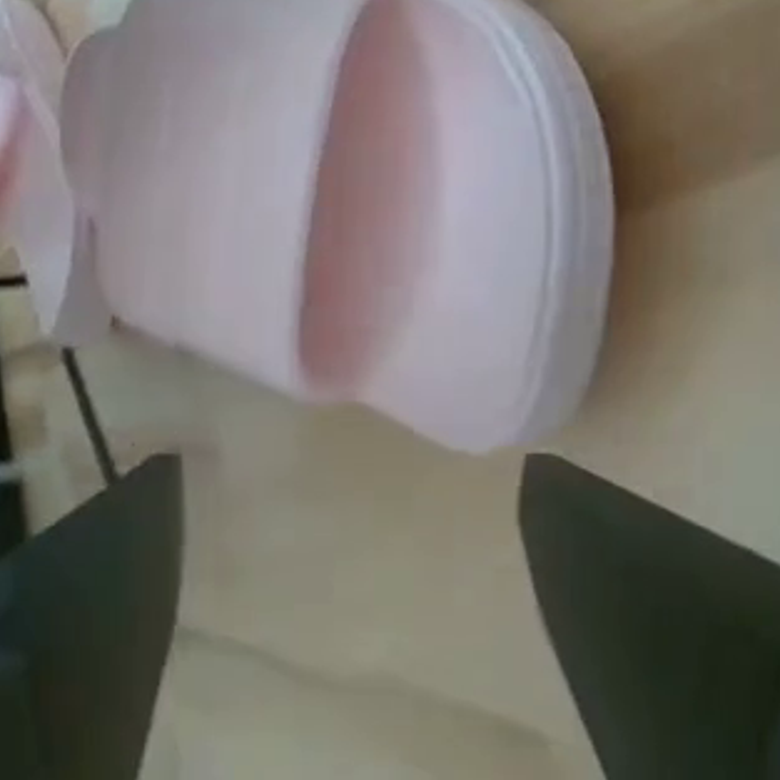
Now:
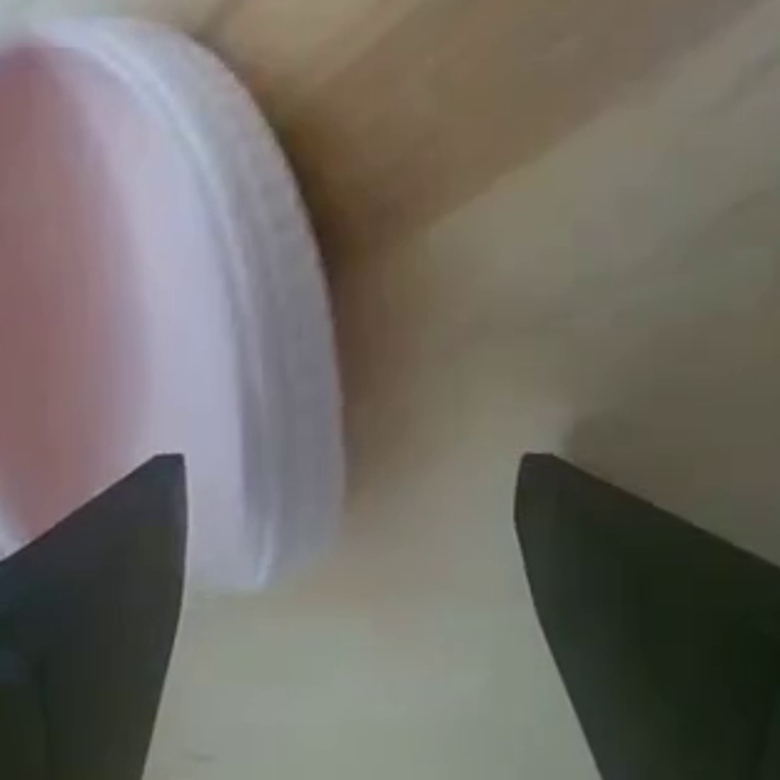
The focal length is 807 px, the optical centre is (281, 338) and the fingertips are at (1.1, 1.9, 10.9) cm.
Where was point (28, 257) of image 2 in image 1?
[357, 154]
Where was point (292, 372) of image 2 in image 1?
[577, 282]
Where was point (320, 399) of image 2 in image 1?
[591, 309]
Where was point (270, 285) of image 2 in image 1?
[577, 208]
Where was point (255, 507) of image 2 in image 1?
[526, 381]
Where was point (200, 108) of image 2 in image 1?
[540, 59]
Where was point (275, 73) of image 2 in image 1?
[591, 42]
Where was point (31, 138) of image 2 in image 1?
[380, 61]
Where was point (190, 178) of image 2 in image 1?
[529, 113]
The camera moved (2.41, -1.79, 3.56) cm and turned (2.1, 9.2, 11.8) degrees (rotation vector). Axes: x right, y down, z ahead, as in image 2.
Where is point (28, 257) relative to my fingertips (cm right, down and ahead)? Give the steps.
In image 1: (357, 154)
Lens distortion: small
With the camera's turn undone = (357, 154) rotated by (-2.1, -9.2, -11.8) degrees = (192, 186)
Shift in x = 192 − 28 = 164 px
Pixels from centre = 192 − 281 = -89 px
Depth = (focal length × move right − pixels from centre × move ahead) ÷ shift = (807 × 2.41 − (-89) × 3.56) ÷ 164 = (1944.87 − (-316.84)) ÷ 164 = 2261.71 ÷ 164 = 13.8 cm
Right of the camera = (x − centre x) × depth ÷ focal length = (28 − 281) × 13.8 ÷ 807 = -4.3 cm
Down from the camera = (y − centre y) × depth ÷ focal length = (257 − 338) × 13.8 ÷ 807 = -1.4 cm
Offset = (right, down, depth) − fingertips = (-4.3, -1.4, 13.8) − (1.1, 1.9, 10.9) = (-5.4, -3.3, 2.9) cm
Between the fingers? no
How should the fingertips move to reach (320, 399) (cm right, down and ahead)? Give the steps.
In image 1: (591, 309)
Lens distortion: small
With the camera's turn undone = (591, 309) rotated by (-2.1, -9.2, -11.8) degrees = (441, 292)
Shift in x = 441 − 320 = 121 px
Pixels from centre = 441 − 281 = 160 px
Depth = (focal length × move right − pixels from centre × move ahead) ÷ shift = (807 × 2.41 − 160 × 3.56) ÷ 121 = (1944.87 − 569.6) ÷ 121 = 1375.27 ÷ 121 = 11.4 cm
Right of the camera = (x − centre x) × depth ÷ focal length = (320 − 281) × 11.4 ÷ 807 = 0.6 cm
Down from the camera = (y − centre y) × depth ÷ focal length = (399 − 338) × 11.4 ÷ 807 = 0.9 cm
Offset = (right, down, depth) − fingertips = (0.6, 0.9, 11.4) − (1.1, 1.9, 10.9) = (-0.5, -1.0, 0.5) cm
Between the fingers? maybe
